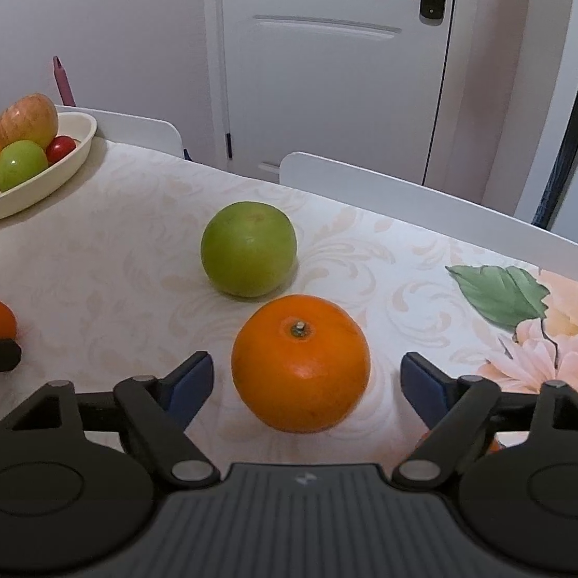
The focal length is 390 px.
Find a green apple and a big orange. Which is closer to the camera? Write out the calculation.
Green apple: pixel (20, 159), depth ~ 25.3 cm
Big orange: pixel (300, 363), depth ~ 13.9 cm
Depths: 13.9 < 25.3
Answer: big orange
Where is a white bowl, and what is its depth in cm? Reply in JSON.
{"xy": [75, 124], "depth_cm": 36.1}
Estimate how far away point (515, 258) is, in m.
0.229
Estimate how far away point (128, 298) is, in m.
0.212
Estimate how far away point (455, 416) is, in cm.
7.4
